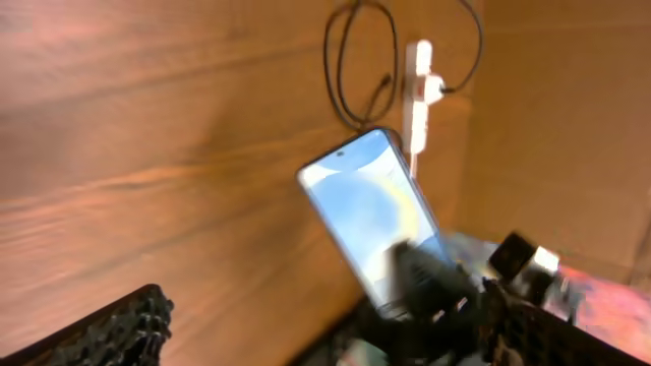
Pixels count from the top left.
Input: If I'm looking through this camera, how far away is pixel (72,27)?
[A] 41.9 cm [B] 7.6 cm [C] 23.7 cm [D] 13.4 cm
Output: C
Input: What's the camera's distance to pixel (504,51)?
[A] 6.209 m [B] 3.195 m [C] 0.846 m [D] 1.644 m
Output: C
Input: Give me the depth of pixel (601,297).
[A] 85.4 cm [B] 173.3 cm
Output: A
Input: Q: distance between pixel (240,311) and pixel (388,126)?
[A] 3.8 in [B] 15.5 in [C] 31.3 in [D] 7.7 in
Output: B
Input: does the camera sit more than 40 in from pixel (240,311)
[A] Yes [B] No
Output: B
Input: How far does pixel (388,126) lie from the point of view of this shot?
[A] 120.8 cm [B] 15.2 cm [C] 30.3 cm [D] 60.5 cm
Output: D
